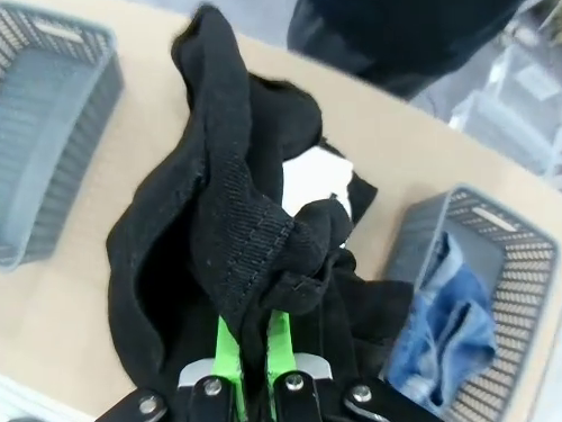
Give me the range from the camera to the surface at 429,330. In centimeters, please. 46.4
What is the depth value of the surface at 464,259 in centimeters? 59.8
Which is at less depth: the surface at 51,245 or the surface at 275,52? surface at 51,245
